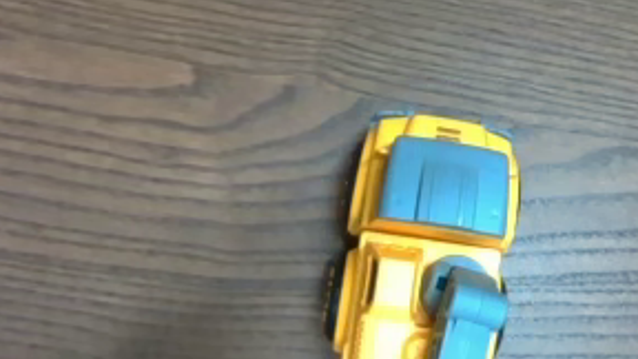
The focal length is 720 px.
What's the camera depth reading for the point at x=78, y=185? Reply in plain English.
It's roughly 0.295 meters from the lens.
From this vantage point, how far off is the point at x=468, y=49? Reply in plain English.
Roughly 0.301 meters.
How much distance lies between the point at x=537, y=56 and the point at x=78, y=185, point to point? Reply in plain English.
~0.190 meters
